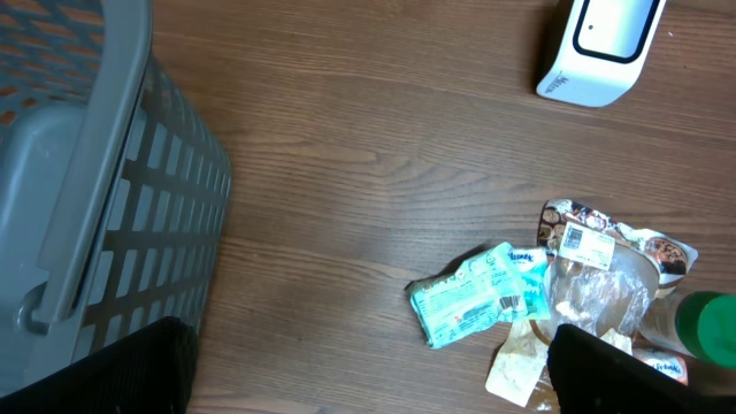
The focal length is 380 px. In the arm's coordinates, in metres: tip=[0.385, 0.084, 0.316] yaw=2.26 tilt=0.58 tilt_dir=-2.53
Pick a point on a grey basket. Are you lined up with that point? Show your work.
Grey basket: pixel (73, 263)
Where the gripper would land: (354, 272)
Gap right in the picture: about -0.111 m
Gap up in the picture: about 0.016 m
Picture right, in the arm's axes = (cos(yaw), sin(yaw)) = (cos(2.26), sin(2.26)) = (-0.636, 0.772)
Picture up, in the arm's axes = (-sin(yaw), cos(yaw)) = (-0.772, -0.636)
Move = gap right * picture right + gap up * picture up = -0.111 * (-0.636, 0.772) + 0.016 * (-0.772, -0.636) = (0.058, -0.096) m
New position = tip + move = (0.385, 0.084) + (0.058, -0.096) = (0.443, -0.012) m
Distance to move = sqrt(0.058^2 + (-0.096)^2) = 0.112 m
Lined up (within 0.02 m)? 0.112 >= 0.02, so no
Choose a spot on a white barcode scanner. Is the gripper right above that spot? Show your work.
White barcode scanner: pixel (602, 47)
Where the gripper would land: (354, 272)
Gap right in the picture: about 0.249 m
Gap up in the picture: about 0.231 m
Picture right, in the arm's axes = (cos(yaw), sin(yaw)) = (cos(2.26), sin(2.26)) = (-0.636, 0.772)
Picture up, in the arm's axes = (-sin(yaw), cos(yaw)) = (-0.772, -0.636)
Move = gap right * picture right + gap up * picture up = 0.249 * (-0.636, 0.772) + 0.231 * (-0.772, -0.636) = (-0.337, 0.045) m
New position = tip + move = (0.385, 0.084) + (-0.337, 0.045) = (0.048, 0.129) m
Distance to move = sqrt((-0.337)^2 + 0.045^2) = 0.340 m
Lined up (within 0.02 m)? 0.340 >= 0.02, so no
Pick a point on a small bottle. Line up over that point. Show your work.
Small bottle: pixel (688, 322)
Where the gripper would land: (354, 272)
Gap right in the picture: about 0.317 m
Gap up in the picture: about -0.042 m
Picture right, in the arm's axes = (cos(yaw), sin(yaw)) = (cos(2.26), sin(2.26)) = (-0.636, 0.772)
Picture up, in the arm's axes = (-sin(yaw), cos(yaw)) = (-0.772, -0.636)
Move = gap right * picture right + gap up * picture up = 0.317 * (-0.636, 0.772) + (-0.042) * (-0.772, -0.636) = (-0.169, 0.271) m
New position = tip + move = (0.385, 0.084) + (-0.169, 0.271) = (0.216, 0.355) m
Distance to move = sqrt((-0.169)^2 + 0.271^2) = 0.319 m
Lined up already (within 0.02 m)? 0.319 >= 0.02, so no
